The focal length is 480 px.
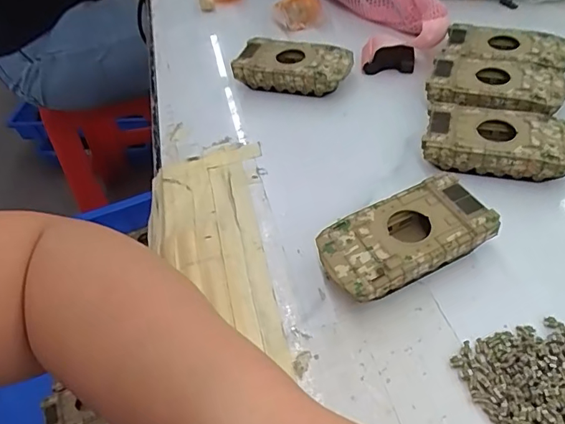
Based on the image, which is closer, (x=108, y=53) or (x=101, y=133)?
(x=108, y=53)

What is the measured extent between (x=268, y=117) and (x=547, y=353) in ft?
0.89

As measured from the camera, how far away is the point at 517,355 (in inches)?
9.05

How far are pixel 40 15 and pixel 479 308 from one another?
2.764 ft

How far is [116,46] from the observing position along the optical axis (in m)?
0.84

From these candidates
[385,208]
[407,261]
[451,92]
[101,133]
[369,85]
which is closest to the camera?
[407,261]

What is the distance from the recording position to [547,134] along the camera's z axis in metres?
0.31

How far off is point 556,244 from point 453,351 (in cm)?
9.7

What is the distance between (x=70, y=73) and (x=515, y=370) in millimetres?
913

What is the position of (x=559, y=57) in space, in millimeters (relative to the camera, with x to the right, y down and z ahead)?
(218, -121, 368)

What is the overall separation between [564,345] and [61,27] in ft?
2.81

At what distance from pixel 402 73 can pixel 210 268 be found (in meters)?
0.25

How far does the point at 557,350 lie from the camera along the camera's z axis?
226 millimetres

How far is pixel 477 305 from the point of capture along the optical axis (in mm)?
256

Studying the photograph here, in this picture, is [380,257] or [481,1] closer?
[380,257]

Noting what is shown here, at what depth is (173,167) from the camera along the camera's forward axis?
0.37 meters

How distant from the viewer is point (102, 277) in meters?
0.23

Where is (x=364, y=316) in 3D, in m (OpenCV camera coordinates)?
(0.045, 0.057, 0.263)

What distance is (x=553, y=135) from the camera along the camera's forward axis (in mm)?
308

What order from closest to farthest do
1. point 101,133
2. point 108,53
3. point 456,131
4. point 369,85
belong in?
point 456,131
point 369,85
point 108,53
point 101,133

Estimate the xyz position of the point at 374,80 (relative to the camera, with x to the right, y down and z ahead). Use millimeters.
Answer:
(80, -113, 415)

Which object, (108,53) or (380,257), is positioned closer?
(380,257)

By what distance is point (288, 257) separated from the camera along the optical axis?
298 mm
